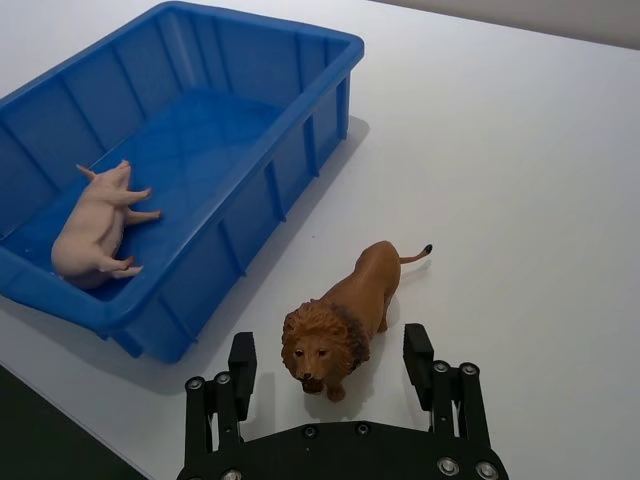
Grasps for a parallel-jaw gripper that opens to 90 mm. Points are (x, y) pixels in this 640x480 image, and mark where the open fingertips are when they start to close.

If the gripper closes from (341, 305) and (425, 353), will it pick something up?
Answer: No

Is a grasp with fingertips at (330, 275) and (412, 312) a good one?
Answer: Yes

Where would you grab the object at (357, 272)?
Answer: [[286, 278], [421, 346]]

